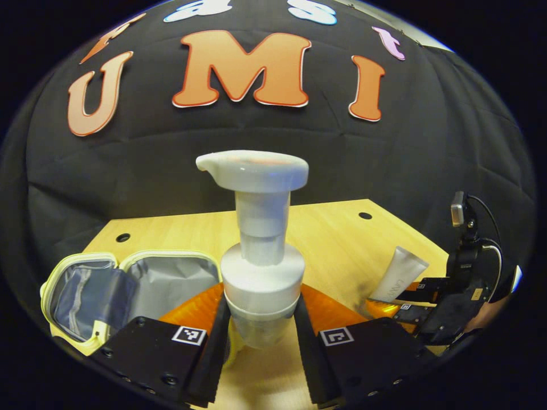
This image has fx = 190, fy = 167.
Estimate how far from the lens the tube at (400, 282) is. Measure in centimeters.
Around 20.7 cm.
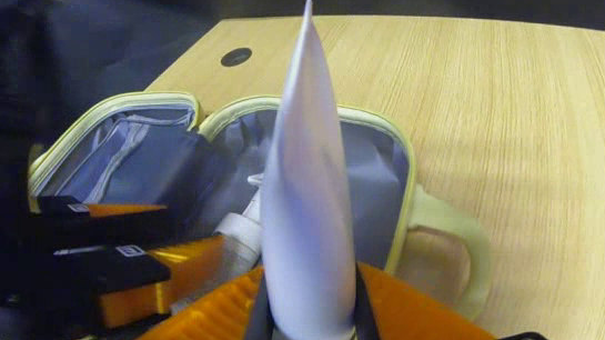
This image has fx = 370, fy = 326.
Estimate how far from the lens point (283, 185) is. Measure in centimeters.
Around 10.7 cm.
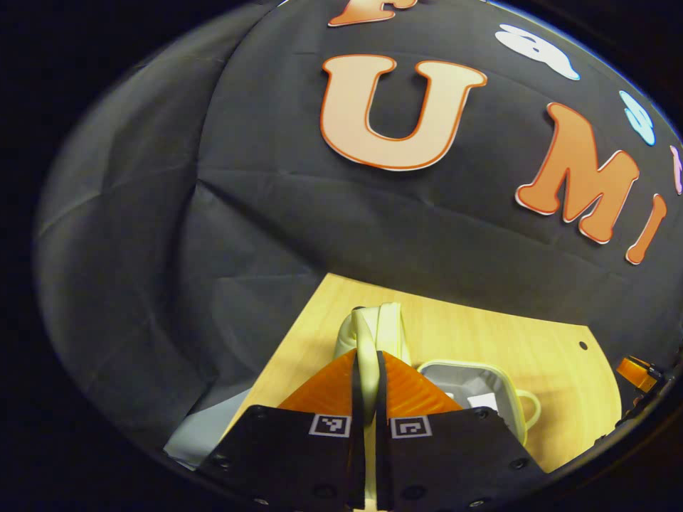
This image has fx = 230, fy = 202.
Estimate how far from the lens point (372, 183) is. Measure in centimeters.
Around 48.7 cm.
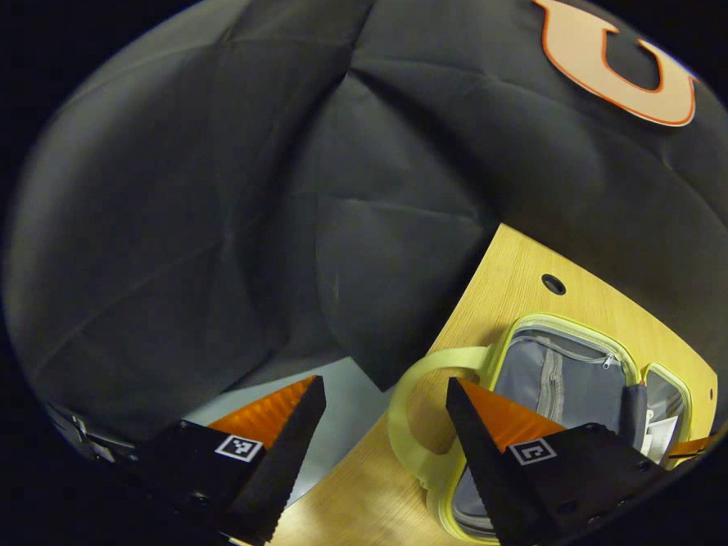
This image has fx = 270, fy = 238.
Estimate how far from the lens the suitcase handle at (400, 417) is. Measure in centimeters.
Around 18.1 cm.
